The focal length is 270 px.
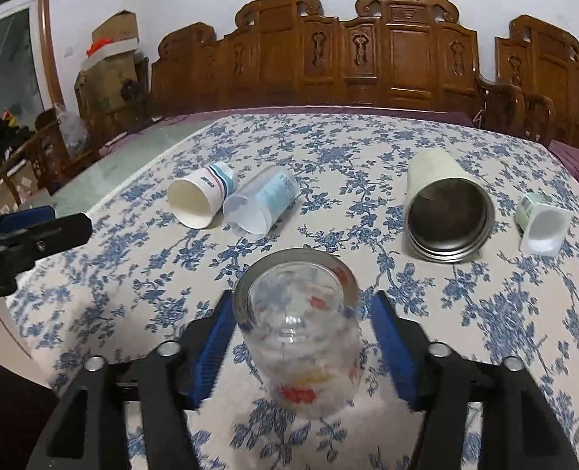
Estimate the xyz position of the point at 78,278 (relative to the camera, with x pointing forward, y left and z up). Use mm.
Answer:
(285, 294, -61)

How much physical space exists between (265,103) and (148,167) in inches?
40.83

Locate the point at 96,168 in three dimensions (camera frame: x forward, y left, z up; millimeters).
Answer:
(683, 624, 207)

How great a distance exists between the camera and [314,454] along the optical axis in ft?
0.422

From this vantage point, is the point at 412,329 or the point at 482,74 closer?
the point at 412,329

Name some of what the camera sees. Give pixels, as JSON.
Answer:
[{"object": "clear glass cup", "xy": [301, 337]}, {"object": "small white pot", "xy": [542, 223]}]

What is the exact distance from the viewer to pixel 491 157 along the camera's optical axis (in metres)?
0.412

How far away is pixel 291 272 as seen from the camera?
119mm

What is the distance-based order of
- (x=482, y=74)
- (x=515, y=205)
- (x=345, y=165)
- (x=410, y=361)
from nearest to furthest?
(x=410, y=361) < (x=515, y=205) < (x=345, y=165) < (x=482, y=74)

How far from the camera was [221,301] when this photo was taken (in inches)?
4.36

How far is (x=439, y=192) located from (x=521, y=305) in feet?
0.463

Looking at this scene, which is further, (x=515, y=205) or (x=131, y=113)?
(x=131, y=113)

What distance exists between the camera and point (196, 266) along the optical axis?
0.916 feet

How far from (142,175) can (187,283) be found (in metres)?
0.385

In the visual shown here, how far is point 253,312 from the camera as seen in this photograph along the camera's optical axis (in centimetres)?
10.7

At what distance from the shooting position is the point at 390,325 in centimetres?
9.2

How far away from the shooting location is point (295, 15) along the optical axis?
3.558 feet

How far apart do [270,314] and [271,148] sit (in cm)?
45.8
